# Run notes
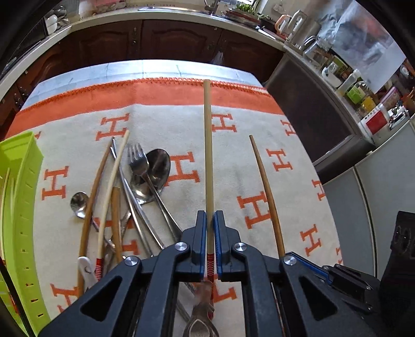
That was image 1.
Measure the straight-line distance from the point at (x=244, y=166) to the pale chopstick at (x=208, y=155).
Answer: About 110 mm.
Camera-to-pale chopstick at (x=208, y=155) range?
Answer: About 131 mm.
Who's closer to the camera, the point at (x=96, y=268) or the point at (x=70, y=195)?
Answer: The point at (x=96, y=268).
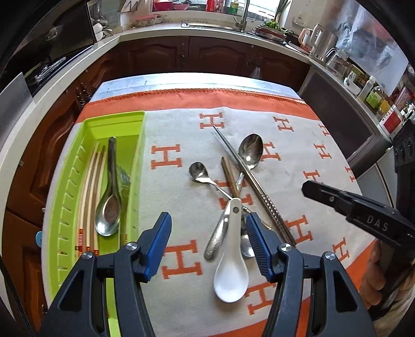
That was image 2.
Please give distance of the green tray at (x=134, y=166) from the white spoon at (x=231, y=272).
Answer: About 165 mm.
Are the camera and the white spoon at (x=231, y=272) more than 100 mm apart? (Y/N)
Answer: Y.
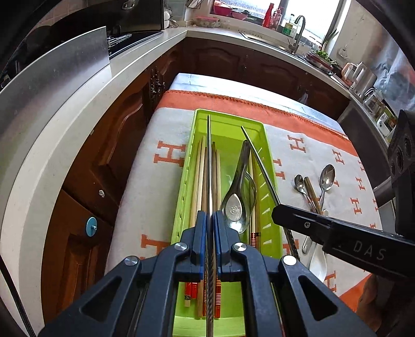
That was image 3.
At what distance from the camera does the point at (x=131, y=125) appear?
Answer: About 346 mm.
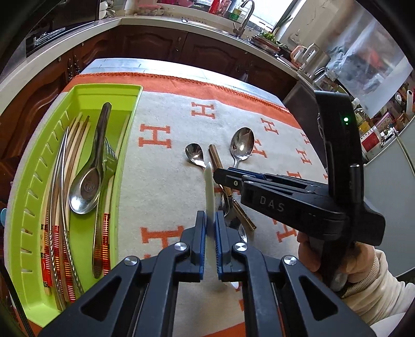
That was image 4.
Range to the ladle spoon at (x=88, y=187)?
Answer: About 139 mm.
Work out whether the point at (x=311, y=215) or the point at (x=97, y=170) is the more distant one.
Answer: The point at (x=97, y=170).
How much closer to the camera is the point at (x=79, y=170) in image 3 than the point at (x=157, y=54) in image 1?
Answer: 387 mm.
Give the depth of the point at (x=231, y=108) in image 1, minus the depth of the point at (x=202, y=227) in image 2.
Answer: 90 mm.
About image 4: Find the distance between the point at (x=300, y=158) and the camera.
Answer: About 335 mm.
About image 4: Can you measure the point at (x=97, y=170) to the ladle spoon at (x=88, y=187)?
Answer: About 22 mm.
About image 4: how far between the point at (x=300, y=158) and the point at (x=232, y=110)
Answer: About 197 mm.
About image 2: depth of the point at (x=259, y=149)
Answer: About 245 mm.
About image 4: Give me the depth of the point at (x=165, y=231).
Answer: About 154 mm.
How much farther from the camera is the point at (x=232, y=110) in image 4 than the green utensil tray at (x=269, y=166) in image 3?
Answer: 116 mm.
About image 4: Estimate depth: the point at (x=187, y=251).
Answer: About 78 mm.
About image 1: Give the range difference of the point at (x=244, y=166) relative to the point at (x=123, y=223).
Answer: About 82 mm.
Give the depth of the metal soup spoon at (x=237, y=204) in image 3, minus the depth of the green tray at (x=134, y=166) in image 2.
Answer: 42 mm.
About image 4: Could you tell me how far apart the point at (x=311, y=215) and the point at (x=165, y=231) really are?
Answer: About 134 mm.
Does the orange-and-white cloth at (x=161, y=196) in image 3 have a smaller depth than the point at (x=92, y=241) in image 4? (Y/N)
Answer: N.
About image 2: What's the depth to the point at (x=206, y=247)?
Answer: About 177 mm.
